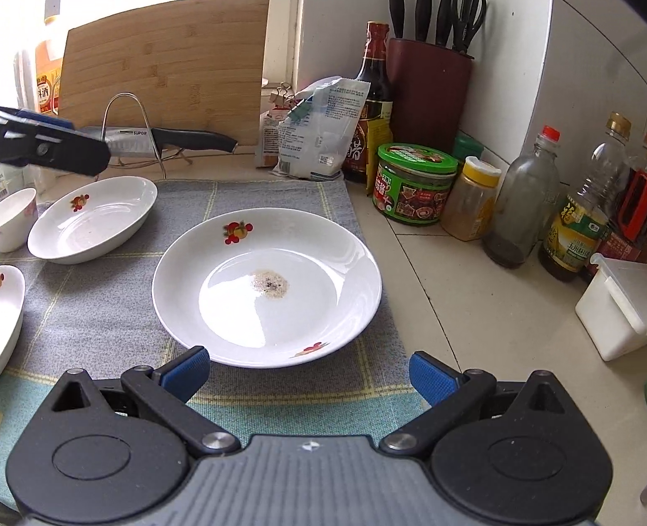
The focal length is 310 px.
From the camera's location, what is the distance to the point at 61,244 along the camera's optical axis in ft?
0.912

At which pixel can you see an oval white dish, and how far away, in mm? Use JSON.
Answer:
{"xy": [92, 220], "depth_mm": 321}

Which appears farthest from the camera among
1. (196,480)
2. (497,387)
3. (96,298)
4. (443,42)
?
(443,42)

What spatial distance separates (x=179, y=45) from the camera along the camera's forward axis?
33.7cm

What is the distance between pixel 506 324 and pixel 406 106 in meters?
0.319

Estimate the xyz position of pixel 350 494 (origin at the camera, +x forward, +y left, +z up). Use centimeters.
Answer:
(4.1, -0.5, -3.8)

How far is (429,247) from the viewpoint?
348mm

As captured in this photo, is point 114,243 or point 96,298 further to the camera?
point 114,243

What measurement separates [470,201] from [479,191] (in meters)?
0.017

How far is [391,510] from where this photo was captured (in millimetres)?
37

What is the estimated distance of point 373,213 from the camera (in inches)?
15.44

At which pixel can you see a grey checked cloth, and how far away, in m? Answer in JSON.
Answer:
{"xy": [92, 310], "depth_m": 0.222}

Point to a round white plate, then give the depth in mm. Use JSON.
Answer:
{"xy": [267, 281], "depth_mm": 272}

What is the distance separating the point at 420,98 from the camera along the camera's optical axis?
0.388 metres

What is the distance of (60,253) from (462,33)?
59.0 centimetres

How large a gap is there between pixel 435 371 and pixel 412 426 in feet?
0.159

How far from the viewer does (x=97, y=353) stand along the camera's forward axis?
0.631 ft

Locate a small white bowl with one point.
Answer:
(11, 220)

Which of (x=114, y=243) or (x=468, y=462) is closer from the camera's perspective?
(x=468, y=462)

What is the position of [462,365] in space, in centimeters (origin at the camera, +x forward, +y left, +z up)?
(22.6, -11.5, -8.2)

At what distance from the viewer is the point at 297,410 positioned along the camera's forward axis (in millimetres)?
187
